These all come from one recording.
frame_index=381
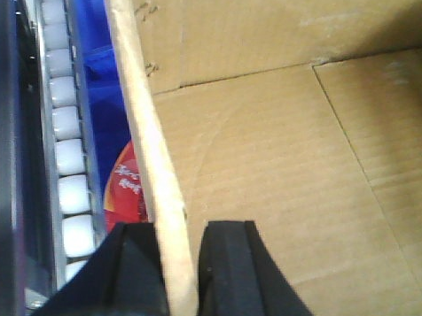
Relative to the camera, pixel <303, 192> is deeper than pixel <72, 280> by twenty-three centimetres.
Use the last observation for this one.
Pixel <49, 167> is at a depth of thirty-nine centimetres.
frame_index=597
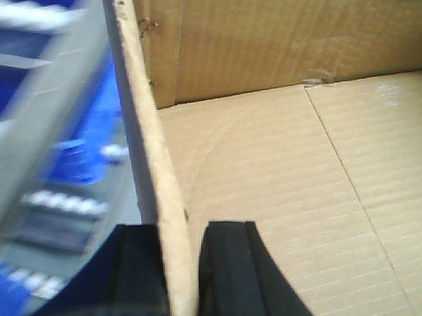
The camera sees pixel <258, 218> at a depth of thirty centimetres.
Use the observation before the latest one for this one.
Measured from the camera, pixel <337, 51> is thirty-five centimetres away.
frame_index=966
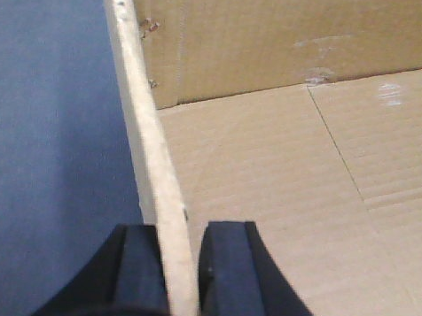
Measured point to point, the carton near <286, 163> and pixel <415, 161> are ten centimetres apart.
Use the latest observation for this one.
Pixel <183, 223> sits ten centimetres from the camera.
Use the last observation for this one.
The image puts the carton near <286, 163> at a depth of thirty-three centimetres.
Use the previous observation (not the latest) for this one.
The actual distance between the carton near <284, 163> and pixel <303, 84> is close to eight centimetres.
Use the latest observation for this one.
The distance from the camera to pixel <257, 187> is thirty-two centimetres.
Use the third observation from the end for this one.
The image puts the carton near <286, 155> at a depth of thirty-three centimetres.
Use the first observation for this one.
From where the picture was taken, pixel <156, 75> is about thirty-two centimetres away.
